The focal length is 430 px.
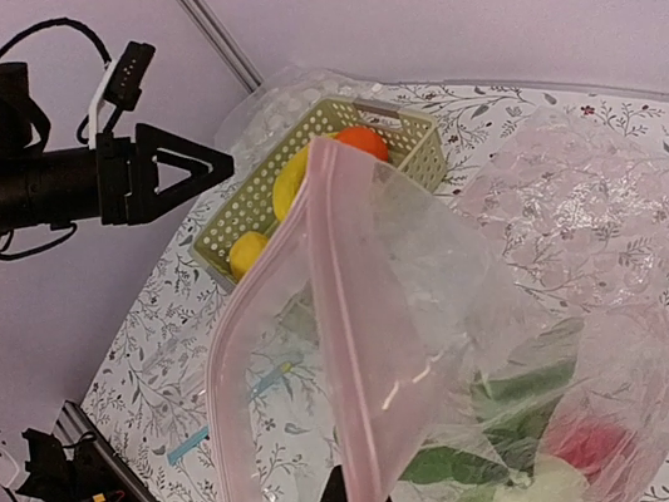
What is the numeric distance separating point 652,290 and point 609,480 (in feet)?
0.601

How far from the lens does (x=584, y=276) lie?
1.202ft

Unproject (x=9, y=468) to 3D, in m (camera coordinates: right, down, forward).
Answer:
(-0.386, 0.251, 0.357)

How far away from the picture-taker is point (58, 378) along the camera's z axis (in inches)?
24.65

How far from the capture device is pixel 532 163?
0.461 m

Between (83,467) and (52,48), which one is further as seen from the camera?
(52,48)

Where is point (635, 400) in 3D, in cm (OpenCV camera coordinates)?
(23.6, 11.7, 26.4)

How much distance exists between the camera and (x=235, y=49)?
78.5 centimetres

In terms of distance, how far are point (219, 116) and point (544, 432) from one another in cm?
78.6

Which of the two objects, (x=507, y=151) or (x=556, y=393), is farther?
(x=507, y=151)

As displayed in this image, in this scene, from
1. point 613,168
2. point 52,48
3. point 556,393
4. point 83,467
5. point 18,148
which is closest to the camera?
point 18,148

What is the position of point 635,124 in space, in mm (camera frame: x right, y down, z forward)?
(367, -158, 419)

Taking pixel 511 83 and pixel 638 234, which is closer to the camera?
pixel 638 234

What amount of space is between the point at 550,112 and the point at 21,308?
0.839m

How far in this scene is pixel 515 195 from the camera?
45.2 centimetres

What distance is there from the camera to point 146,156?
0.256 metres

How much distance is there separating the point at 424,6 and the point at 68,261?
2.242 feet

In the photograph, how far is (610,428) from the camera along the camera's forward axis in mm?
256

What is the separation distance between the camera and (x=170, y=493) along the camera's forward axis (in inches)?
17.62

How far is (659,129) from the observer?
398 millimetres

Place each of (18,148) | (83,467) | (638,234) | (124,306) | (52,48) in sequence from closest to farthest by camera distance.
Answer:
(18,148) → (638,234) → (83,467) → (52,48) → (124,306)

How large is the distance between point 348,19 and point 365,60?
8.6 centimetres

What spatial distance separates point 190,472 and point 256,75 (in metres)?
0.743
